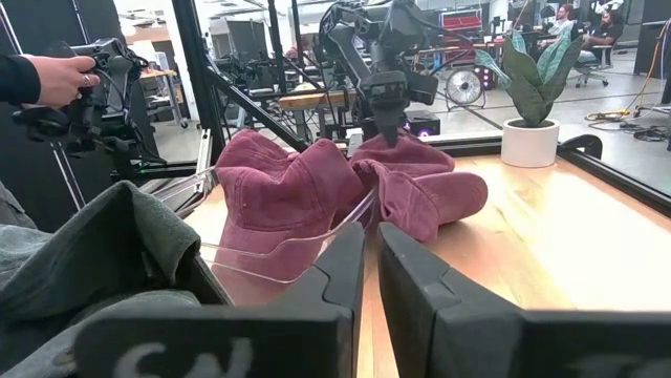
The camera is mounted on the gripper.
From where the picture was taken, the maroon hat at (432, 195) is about 414 mm away.
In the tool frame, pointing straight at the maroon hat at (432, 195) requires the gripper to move down.
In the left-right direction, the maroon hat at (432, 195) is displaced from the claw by 107 mm to the right.
